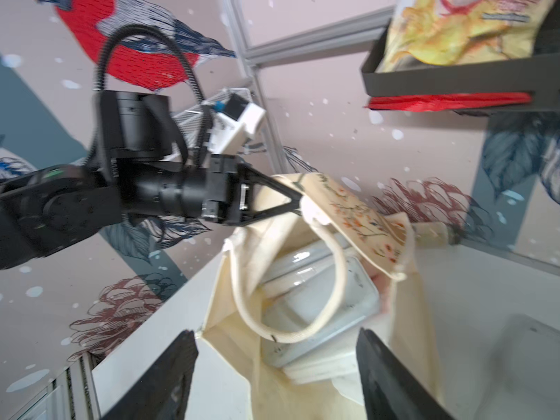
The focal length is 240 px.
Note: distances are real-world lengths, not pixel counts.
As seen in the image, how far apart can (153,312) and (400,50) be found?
2.638ft

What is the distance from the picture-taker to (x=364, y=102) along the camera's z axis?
0.540 metres

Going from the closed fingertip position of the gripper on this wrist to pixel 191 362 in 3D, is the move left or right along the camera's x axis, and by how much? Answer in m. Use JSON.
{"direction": "left", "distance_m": 0.034}

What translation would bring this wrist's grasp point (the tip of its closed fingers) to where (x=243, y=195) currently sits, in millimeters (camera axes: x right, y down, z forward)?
(-40, -64, 163)

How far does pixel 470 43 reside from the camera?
26.3cm

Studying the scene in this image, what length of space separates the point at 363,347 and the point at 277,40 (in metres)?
0.651

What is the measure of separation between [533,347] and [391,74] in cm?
40.8

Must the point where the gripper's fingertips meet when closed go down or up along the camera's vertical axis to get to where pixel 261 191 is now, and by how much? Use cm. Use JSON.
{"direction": "up", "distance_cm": 7.0}

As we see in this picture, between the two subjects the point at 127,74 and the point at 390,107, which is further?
the point at 127,74

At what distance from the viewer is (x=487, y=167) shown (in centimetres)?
45.3

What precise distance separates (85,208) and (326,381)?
0.399 meters

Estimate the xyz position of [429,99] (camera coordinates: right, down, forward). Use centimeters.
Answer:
(19.8, -13.7, 31.5)

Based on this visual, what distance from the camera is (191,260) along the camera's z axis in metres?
0.726

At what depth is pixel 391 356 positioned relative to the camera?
0.078m

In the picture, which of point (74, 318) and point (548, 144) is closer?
point (548, 144)

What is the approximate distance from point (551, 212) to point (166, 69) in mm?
825

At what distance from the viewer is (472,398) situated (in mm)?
341

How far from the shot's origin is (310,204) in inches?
9.71

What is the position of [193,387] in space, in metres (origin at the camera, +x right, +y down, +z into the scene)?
(-0.166, 0.318, 0.453)

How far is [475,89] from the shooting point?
0.270 m

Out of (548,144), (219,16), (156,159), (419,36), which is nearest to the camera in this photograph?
(156,159)

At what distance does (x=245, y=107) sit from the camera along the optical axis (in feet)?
0.908

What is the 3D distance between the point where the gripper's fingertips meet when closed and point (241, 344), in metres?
0.203

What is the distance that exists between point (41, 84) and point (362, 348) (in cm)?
63.5

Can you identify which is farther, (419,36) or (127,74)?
(127,74)

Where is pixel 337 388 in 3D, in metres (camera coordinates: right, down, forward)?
(0.091, 0.264, 0.378)

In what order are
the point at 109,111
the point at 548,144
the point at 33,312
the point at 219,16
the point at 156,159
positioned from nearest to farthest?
the point at 109,111 < the point at 156,159 < the point at 548,144 < the point at 33,312 < the point at 219,16
